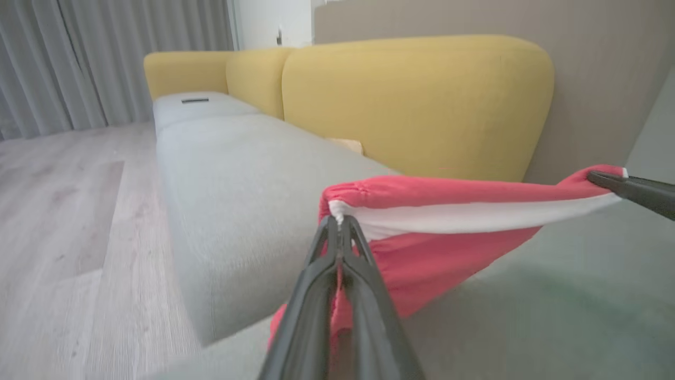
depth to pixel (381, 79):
0.770 metres
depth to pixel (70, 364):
0.567 metres
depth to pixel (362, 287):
0.074 metres
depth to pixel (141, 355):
0.596 metres
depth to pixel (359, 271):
0.078 metres
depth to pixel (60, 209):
1.164 metres
